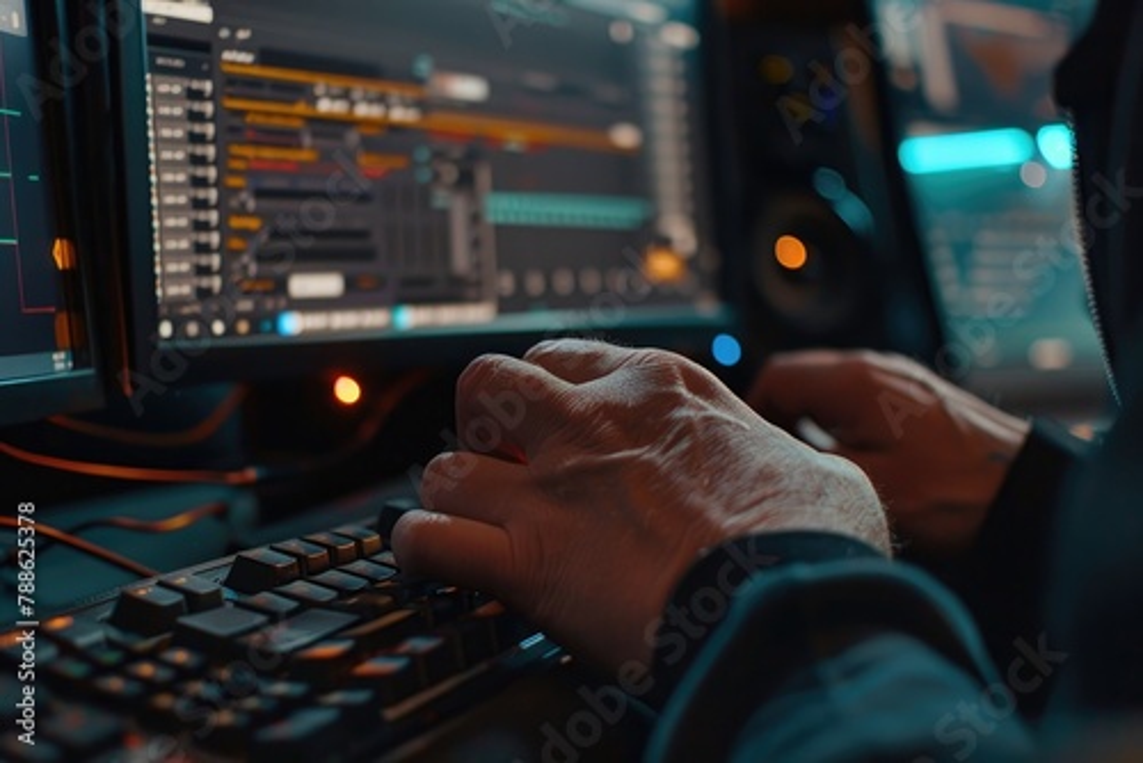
Prompt: Can you tell how far the keyboard key at x=296, y=633 is from the camera? (Unit: mm)
Response: It's about 507 millimetres away.

